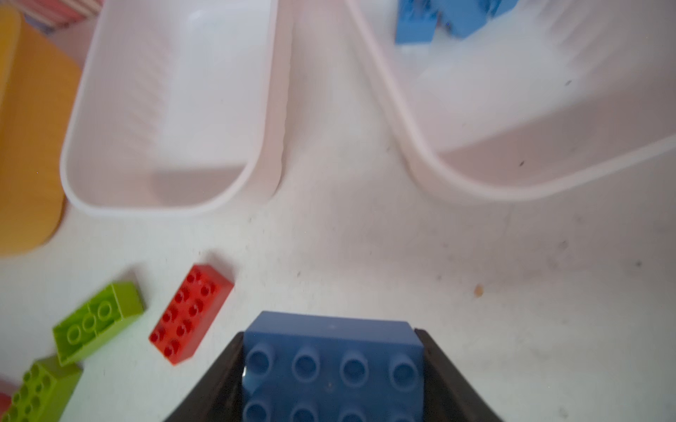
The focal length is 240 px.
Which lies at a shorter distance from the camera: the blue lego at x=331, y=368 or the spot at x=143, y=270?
The blue lego at x=331, y=368

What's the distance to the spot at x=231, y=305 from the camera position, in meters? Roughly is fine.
Approximately 0.20 m

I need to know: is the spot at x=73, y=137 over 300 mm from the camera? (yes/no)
No

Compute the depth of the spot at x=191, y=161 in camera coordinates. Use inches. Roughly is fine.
Approximately 9 in

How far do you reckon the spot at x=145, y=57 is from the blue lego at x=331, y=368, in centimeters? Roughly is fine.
Approximately 30 cm

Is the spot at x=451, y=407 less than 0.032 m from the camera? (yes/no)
No

